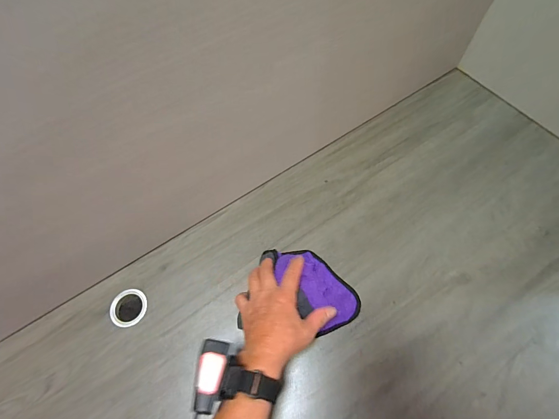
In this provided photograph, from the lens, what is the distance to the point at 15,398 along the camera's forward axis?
449mm

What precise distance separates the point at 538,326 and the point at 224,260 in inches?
19.04

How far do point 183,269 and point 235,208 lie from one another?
0.137 m

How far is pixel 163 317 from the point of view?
49.3 cm

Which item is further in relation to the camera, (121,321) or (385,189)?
(385,189)

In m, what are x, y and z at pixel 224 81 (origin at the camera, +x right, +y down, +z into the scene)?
(-0.061, -0.144, 0.352)

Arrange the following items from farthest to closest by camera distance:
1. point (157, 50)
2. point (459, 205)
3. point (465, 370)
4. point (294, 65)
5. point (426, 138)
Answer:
point (426, 138), point (459, 205), point (465, 370), point (294, 65), point (157, 50)

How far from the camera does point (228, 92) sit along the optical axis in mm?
367

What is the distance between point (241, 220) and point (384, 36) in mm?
411

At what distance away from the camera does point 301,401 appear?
17.19 inches

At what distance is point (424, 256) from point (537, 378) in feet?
0.693

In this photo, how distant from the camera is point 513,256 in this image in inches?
20.22

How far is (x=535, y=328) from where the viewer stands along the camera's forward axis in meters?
0.460

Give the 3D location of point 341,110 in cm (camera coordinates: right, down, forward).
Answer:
(11.5, -18.5, 58.7)

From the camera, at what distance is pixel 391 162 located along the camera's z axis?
23.68 inches

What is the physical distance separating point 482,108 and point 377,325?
50.8cm

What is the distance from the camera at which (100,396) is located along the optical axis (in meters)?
0.448

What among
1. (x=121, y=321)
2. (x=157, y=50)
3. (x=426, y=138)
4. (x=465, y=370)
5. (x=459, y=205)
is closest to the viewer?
(x=157, y=50)

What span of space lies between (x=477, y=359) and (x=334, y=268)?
0.234 m

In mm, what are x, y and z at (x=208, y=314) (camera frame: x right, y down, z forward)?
(-111, 164, 493)

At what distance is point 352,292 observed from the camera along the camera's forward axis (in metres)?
0.497

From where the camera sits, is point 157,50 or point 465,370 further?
point 465,370
